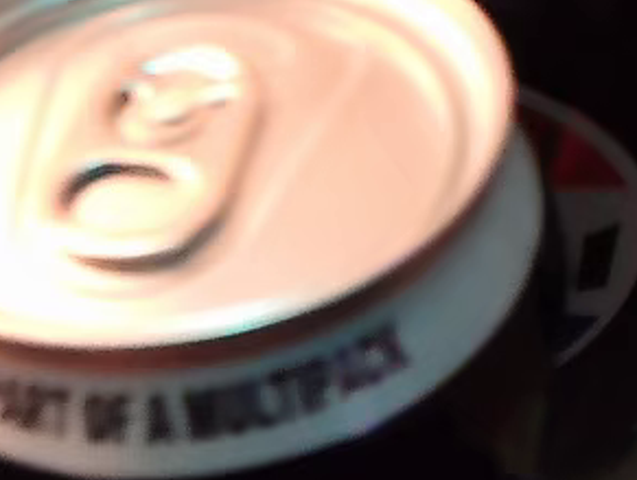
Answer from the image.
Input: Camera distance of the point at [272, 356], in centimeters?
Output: 6.6 centimeters
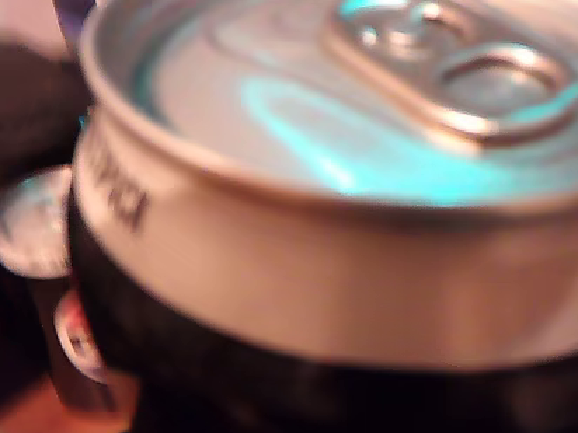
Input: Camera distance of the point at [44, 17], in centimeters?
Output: 61.5 centimeters
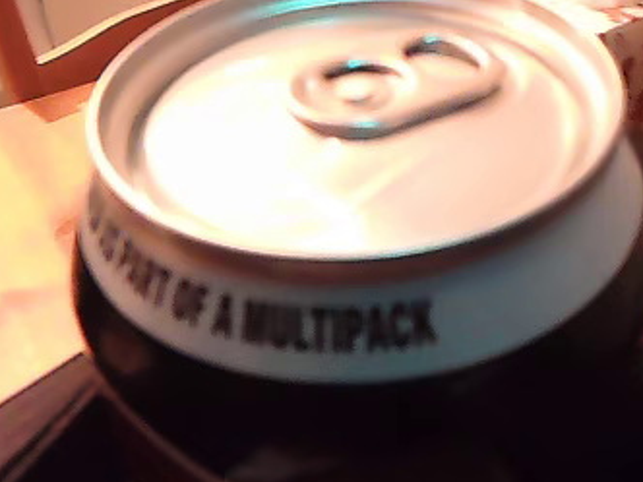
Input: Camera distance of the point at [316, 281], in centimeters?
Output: 7.0 centimeters
